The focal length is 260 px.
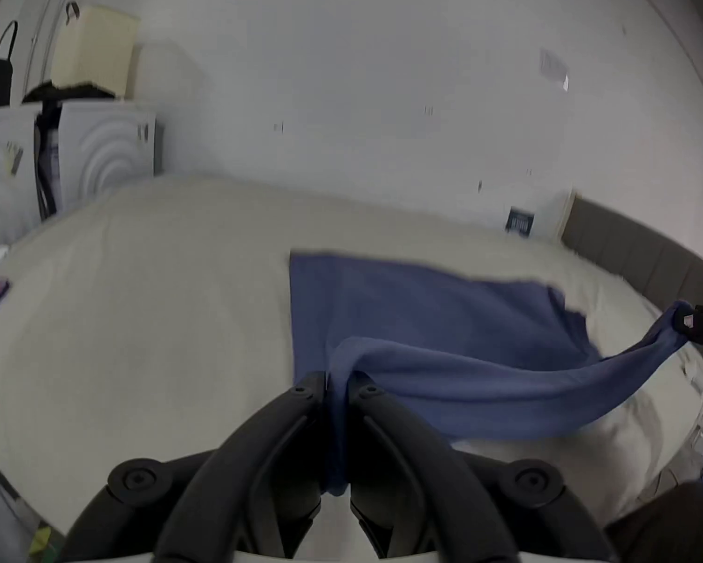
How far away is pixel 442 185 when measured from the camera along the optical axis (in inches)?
46.12

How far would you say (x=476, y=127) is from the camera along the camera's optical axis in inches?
40.55

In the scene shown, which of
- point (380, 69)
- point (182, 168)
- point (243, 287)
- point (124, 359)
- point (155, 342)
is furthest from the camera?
point (182, 168)

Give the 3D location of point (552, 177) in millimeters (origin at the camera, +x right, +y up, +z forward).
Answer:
(1139, 550, 1133)

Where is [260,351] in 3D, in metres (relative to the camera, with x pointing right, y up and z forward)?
(-0.099, -0.079, 0.274)

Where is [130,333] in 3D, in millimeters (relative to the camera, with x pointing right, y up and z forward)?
(-256, -68, 235)

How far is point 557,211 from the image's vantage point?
122.5 centimetres

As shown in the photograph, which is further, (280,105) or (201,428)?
(280,105)

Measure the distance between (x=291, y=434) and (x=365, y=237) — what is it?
0.584m

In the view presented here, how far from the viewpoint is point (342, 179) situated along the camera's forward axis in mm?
1152

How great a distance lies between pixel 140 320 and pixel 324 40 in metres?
1.251

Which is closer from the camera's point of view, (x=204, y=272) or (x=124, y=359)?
(x=124, y=359)

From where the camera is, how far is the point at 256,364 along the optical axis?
0.845 feet

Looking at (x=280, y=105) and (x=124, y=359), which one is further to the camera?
(x=280, y=105)

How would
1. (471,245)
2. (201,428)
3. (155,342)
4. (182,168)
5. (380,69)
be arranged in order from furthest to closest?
(182,168), (380,69), (471,245), (155,342), (201,428)

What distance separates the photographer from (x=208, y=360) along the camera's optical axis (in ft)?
0.802

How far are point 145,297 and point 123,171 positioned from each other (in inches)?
36.65

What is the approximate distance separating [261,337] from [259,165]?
1065mm

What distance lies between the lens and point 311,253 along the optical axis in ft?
1.608

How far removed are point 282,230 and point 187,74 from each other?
1.126 m

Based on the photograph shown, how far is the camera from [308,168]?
1121mm

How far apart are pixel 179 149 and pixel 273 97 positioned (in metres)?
0.555

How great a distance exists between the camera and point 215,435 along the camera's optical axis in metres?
0.181
